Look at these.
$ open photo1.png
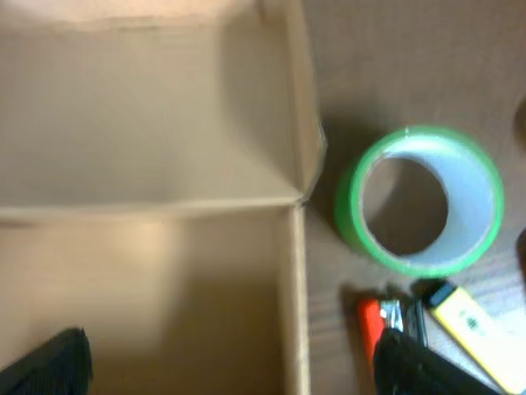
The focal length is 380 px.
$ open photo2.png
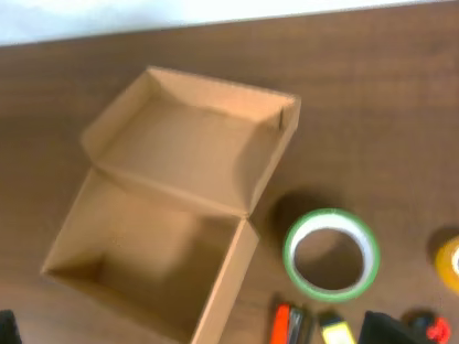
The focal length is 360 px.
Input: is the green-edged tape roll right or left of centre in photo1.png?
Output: Right
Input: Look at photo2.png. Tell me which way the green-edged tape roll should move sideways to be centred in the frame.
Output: Left
